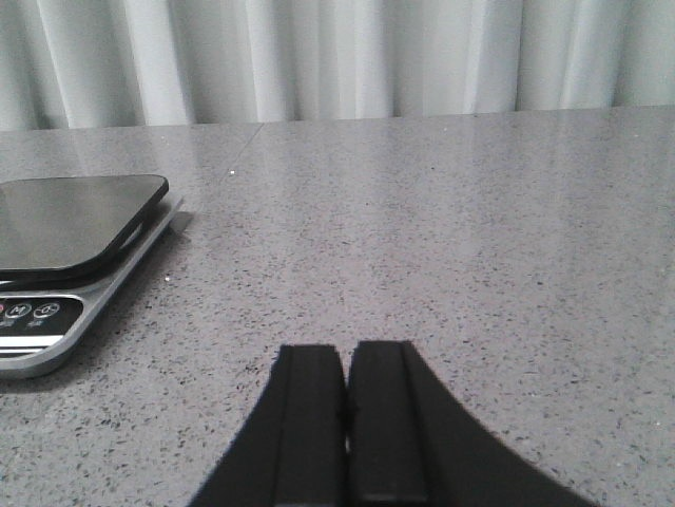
Prompt: Could you figure out which of the surface at (x=295, y=218) and the surface at (x=34, y=438) is farther away?
Response: the surface at (x=295, y=218)

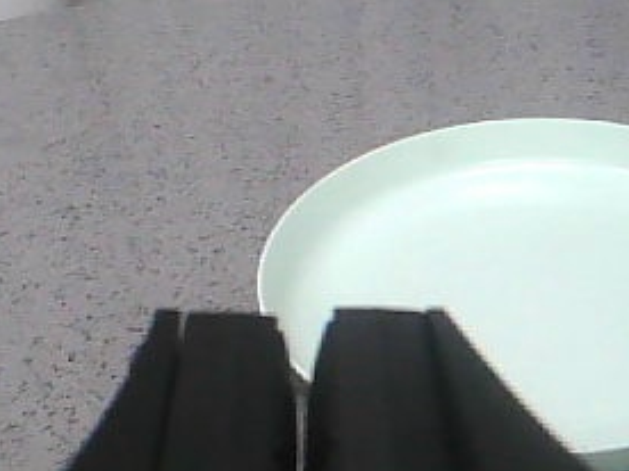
Prompt: Could you figure out which of the surface at (x=454, y=274) and the surface at (x=440, y=356) is farther away?
Response: the surface at (x=454, y=274)

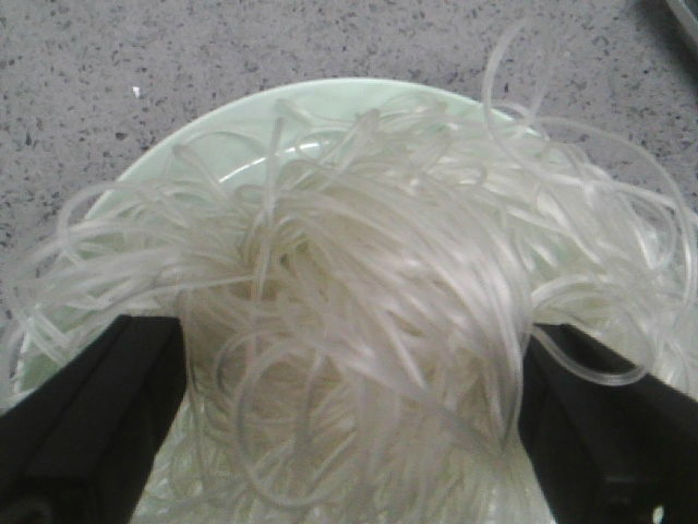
Prompt: Could you figure out which of the surface at (x=255, y=360) and the surface at (x=604, y=442) is farther away?
Response: the surface at (x=255, y=360)

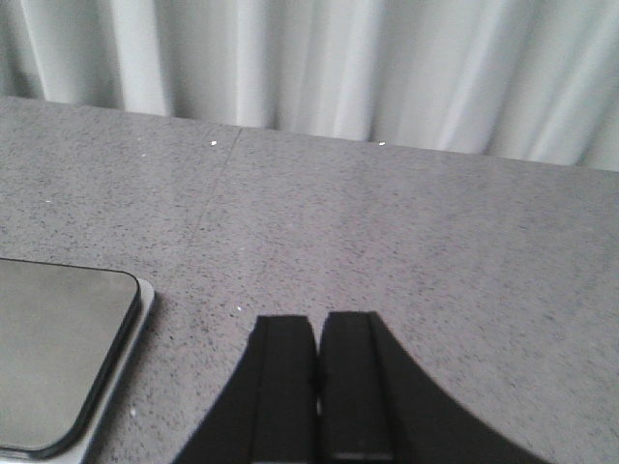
Prompt: Could you figure out which of the surface at (x=350, y=162) and the surface at (x=541, y=250) is farther away?
Response: the surface at (x=350, y=162)

